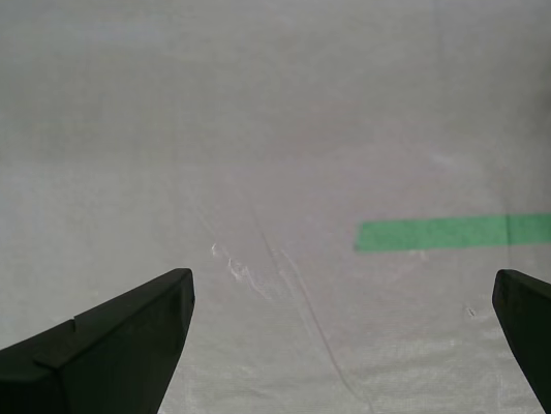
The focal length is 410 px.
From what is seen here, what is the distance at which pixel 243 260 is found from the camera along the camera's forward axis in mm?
252

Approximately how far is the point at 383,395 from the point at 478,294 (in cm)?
8.5

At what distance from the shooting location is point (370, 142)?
0.25 meters

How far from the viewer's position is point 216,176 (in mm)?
258

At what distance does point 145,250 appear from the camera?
25.6 centimetres

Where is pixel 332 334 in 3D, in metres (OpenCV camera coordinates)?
(0.035, 0.078, 0.243)

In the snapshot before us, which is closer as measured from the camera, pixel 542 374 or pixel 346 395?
pixel 542 374

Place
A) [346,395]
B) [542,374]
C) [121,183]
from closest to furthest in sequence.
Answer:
1. [542,374]
2. [346,395]
3. [121,183]

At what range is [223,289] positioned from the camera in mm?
251

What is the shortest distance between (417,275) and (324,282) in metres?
0.06

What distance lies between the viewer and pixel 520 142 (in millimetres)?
246

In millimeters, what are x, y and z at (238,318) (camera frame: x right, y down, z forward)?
(-23, 68, 249)

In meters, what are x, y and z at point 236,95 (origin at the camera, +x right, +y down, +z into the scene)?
(-0.025, -0.070, 0.262)

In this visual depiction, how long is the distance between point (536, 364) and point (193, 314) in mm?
201

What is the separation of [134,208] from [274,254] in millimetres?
92

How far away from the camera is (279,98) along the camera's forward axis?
0.26 meters

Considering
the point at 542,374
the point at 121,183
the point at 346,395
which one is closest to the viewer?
the point at 542,374

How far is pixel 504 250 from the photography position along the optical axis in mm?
241

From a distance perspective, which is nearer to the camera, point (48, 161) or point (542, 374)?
point (542, 374)

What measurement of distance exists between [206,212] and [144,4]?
0.14 m

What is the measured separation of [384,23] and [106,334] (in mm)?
255

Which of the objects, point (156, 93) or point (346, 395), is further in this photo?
point (156, 93)

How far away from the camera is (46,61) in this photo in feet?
0.90
